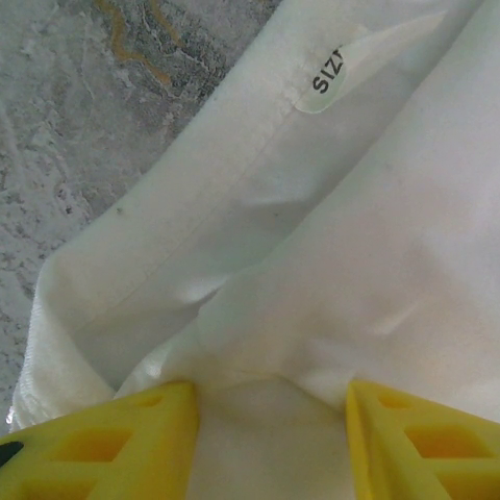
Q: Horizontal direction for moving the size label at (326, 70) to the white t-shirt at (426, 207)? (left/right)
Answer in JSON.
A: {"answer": "right"}
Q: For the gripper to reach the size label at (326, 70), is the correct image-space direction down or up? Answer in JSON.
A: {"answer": "up"}
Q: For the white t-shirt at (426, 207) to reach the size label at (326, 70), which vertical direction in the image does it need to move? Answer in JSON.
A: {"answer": "up"}
